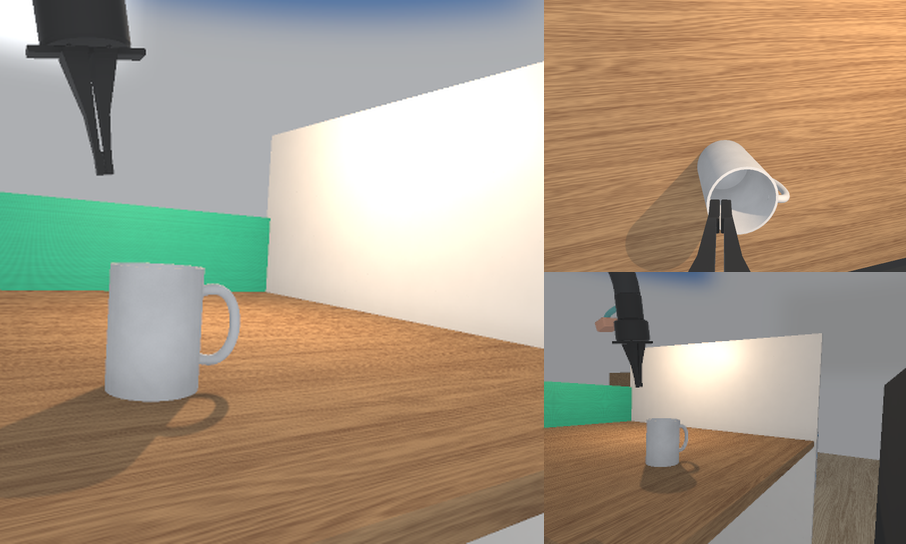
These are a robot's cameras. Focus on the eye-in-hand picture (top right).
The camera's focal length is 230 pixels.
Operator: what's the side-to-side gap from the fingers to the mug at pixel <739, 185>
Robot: Right: 1.1 inches.
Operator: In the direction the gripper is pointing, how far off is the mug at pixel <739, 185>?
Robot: 7.5 inches.
